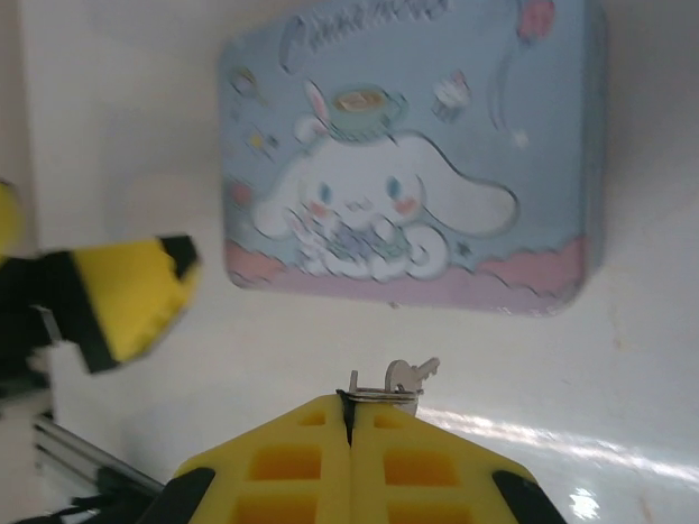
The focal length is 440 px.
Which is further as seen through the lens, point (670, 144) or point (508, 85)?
point (670, 144)

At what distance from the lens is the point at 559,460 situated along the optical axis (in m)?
0.217

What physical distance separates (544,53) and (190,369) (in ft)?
1.220

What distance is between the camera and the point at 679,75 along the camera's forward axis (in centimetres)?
17.8

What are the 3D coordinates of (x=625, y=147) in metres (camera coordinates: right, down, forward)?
(0.120, -0.050, 0.190)

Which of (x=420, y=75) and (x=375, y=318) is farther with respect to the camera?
(x=375, y=318)

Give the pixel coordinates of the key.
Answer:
[399, 378]

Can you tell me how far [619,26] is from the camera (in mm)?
188

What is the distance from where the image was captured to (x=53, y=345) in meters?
0.198

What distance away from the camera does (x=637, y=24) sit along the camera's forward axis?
0.605ft

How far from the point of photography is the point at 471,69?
152 millimetres

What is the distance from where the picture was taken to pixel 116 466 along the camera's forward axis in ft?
1.639

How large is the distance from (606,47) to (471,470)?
20.0cm

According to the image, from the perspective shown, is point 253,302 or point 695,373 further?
point 253,302

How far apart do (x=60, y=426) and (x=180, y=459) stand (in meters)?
0.296

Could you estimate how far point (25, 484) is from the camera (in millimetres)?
647

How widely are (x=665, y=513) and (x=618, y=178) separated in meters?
0.148

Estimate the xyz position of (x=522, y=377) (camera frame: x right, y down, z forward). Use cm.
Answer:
(8.8, 5.9, 22.5)
